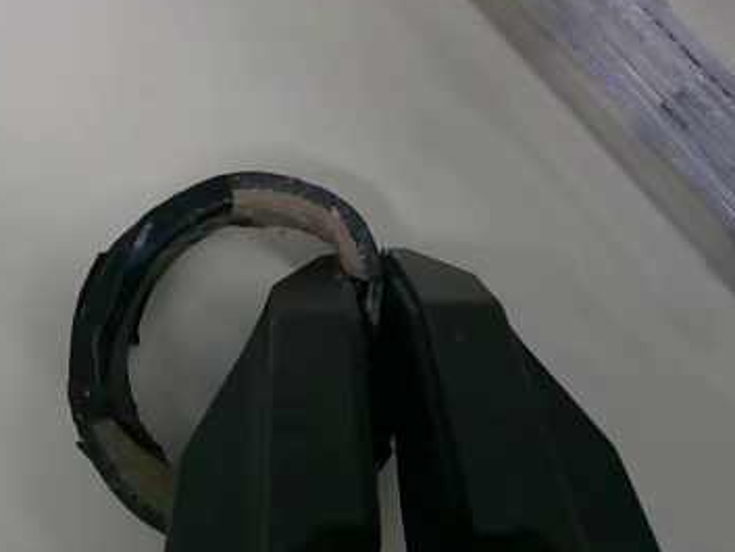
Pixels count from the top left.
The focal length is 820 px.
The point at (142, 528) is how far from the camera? Roughly 10.2 centimeters.
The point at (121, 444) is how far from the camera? Roughly 9.5 centimeters.
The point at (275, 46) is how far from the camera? Roughly 11.8 centimeters.
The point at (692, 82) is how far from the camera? Roughly 10.6 centimeters.
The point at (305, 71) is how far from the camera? Roughly 11.7 centimeters.
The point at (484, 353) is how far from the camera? Roughly 7.3 centimeters.
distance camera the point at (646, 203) Roughly 11.3 centimeters.
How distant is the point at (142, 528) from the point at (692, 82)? Roughly 8.9 centimeters.
